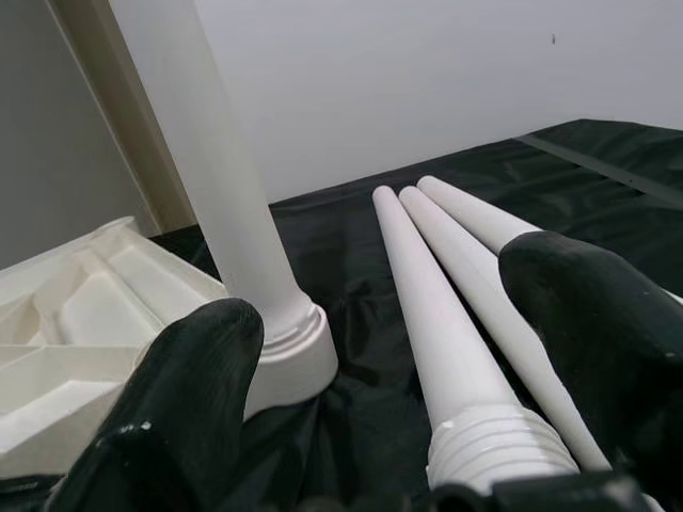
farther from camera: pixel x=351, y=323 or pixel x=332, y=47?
Pixel x=332, y=47.
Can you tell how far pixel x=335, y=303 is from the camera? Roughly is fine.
~294 mm.
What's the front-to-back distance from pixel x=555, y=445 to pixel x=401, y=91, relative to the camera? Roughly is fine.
~421 mm.
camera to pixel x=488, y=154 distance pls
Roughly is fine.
~553 mm.
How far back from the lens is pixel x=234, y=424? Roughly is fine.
~75 mm.
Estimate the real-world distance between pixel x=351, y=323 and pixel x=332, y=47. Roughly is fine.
~381 mm.
